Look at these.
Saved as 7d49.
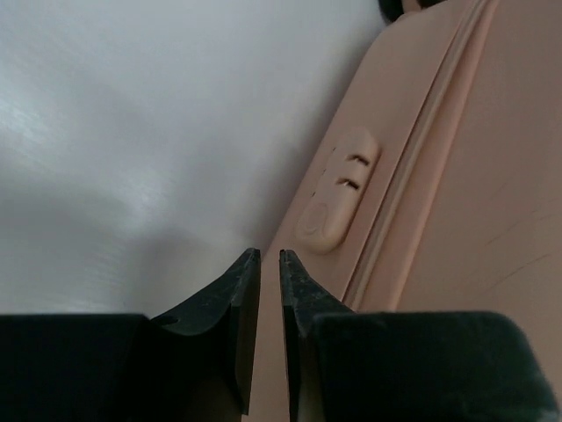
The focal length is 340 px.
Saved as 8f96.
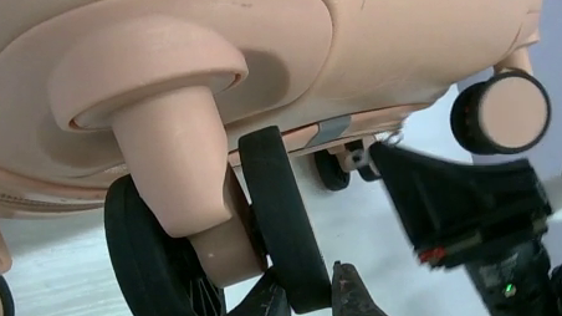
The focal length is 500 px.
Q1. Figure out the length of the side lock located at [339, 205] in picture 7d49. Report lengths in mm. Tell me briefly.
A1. The longest visible dimension of the side lock located at [339, 205] in picture 7d49 is 72 millimetres.

